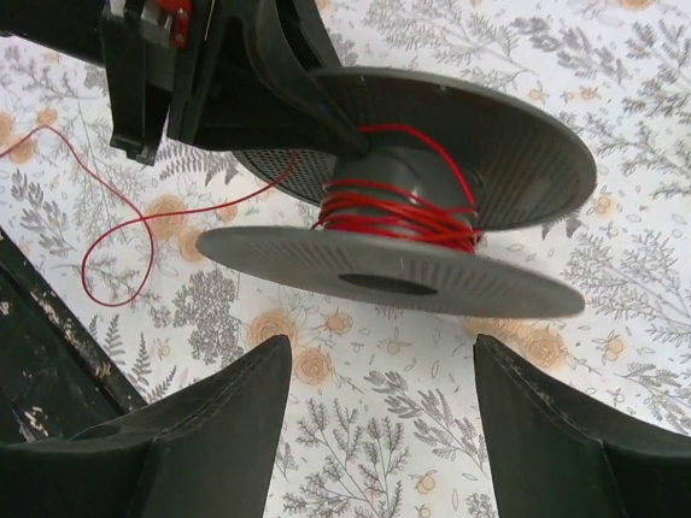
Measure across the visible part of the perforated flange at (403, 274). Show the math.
Actual size ≈ 17.5 cm
Edges: (198, 241), (582, 303)
Size in pixels = √((582 - 198)² + (303 - 241)²) = 389 px
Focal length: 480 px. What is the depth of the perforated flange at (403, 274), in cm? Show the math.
Depth = focal length × actual size / size in pixels = 480 × 17.5 / 389 = 21.6 cm
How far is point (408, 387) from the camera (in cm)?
35.3
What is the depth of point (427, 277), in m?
0.204
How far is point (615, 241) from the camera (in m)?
0.354
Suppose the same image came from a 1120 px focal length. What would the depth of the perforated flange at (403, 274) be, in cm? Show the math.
Depth = focal length × actual size / size in pixels = 1120 × 17.5 / 389 = 50.4 cm
